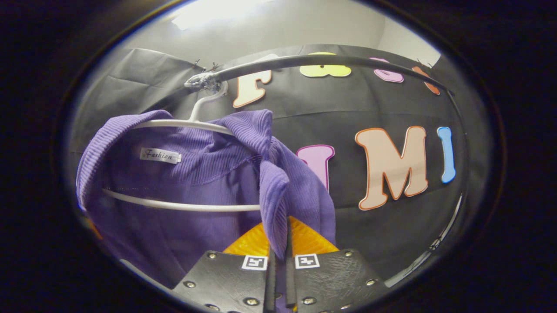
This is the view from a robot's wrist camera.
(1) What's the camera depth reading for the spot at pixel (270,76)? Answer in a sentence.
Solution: I'd estimate 546 mm.
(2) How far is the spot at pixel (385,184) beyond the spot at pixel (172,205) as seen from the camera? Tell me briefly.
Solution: 261 mm, approximately.
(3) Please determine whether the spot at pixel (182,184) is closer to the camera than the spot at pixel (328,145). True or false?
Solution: True
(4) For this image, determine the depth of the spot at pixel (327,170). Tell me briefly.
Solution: 431 mm.
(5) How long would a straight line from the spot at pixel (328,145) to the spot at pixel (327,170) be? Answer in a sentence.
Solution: It comes to 94 mm.
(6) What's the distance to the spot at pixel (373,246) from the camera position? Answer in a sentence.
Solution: It's about 340 mm away.
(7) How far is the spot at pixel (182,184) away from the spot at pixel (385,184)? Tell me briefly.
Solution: About 529 mm.
